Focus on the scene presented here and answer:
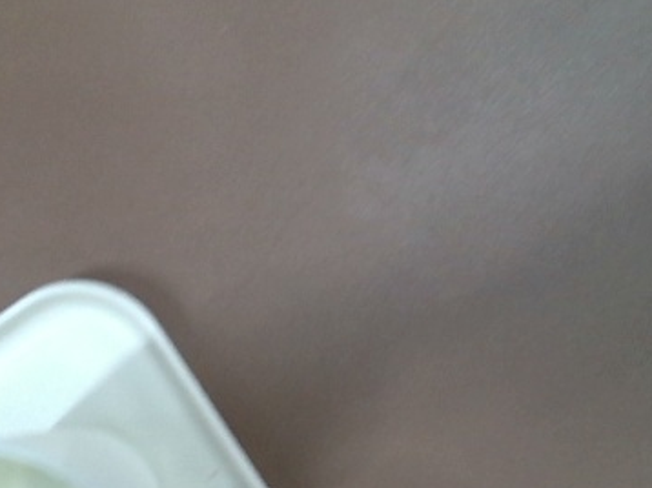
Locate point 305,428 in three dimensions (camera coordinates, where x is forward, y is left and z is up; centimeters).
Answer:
(23.8, 0.7, -6.3)

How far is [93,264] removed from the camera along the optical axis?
23.9 cm

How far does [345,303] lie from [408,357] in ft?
0.093

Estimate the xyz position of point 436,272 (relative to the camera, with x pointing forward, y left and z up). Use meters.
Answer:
(0.245, -0.036, -0.010)

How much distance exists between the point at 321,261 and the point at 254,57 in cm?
7.4

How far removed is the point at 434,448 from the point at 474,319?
0.046 m

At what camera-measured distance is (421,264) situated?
24.5 cm

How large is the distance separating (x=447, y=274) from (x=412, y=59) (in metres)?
0.073

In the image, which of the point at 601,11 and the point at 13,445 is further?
the point at 601,11

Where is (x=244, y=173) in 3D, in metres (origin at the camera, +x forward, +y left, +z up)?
(0.244, 0.028, 0.024)

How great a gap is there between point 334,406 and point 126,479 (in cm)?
7.4

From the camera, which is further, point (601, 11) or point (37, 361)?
point (601, 11)

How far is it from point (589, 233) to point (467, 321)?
0.161ft

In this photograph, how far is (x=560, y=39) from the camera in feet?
0.828

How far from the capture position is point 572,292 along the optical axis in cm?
24.6

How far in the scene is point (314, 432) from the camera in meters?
0.239

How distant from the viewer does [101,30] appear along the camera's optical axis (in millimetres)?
246

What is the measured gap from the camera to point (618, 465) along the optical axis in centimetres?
24.2

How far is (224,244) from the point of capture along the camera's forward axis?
24.2 centimetres

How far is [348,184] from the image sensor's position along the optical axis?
246mm
